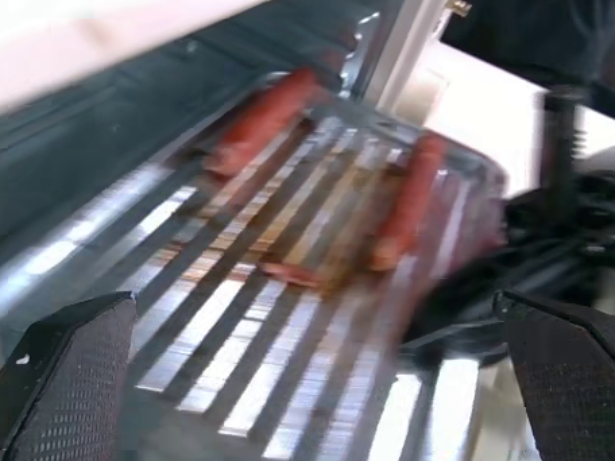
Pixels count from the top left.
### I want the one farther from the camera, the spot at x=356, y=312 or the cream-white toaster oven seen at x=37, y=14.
spot at x=356, y=312

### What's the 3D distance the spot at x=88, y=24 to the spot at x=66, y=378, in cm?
4.9

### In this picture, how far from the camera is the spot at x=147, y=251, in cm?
18.8

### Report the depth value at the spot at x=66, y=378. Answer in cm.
6.7

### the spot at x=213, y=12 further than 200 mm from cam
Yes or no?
No.

